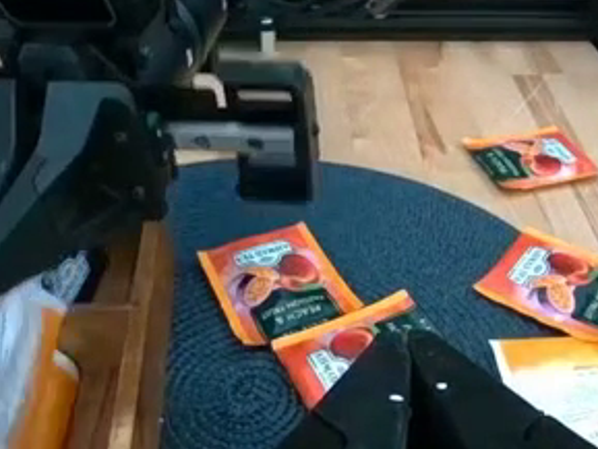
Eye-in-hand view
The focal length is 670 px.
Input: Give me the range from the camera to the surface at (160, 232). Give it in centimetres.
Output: Around 33.2cm.
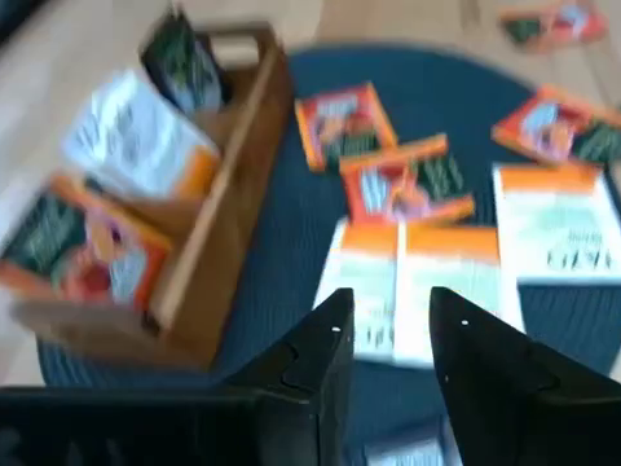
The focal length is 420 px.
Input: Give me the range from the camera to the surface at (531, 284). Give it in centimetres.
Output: Around 21.7cm.
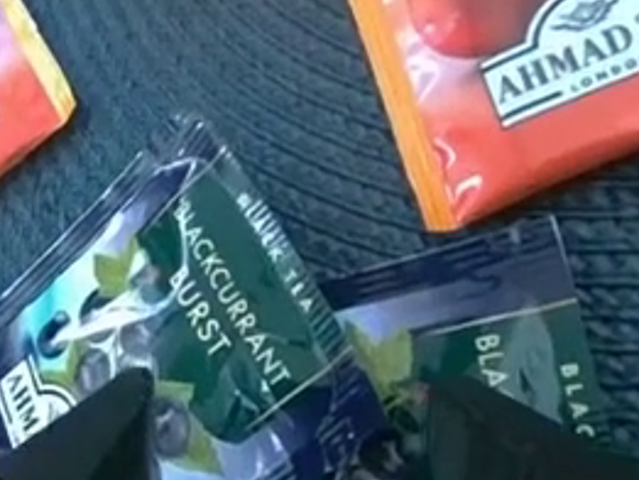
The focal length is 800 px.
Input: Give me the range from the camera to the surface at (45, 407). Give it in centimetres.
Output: Around 13.9cm.
